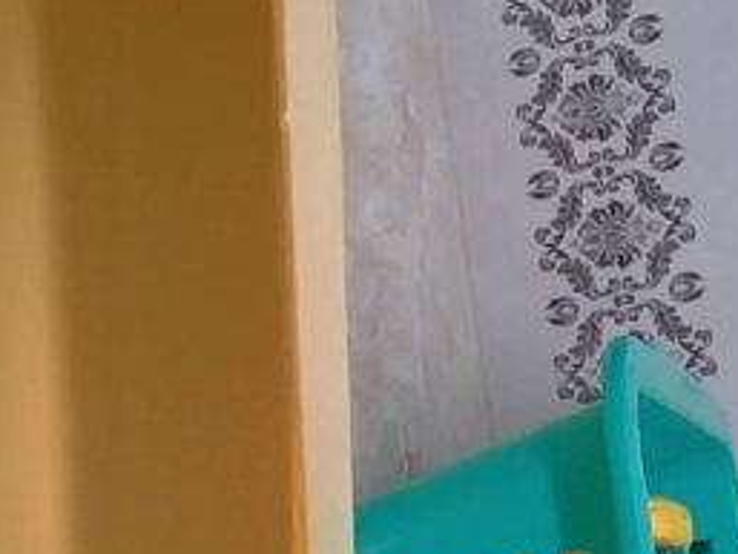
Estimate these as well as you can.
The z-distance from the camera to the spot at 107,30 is 15 centimetres.
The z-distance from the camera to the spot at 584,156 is 53 centimetres.
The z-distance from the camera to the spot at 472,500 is 28 centimetres.
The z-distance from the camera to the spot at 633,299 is 51 centimetres.
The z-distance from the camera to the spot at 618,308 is 51 centimetres.
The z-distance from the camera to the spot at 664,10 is 53 centimetres.
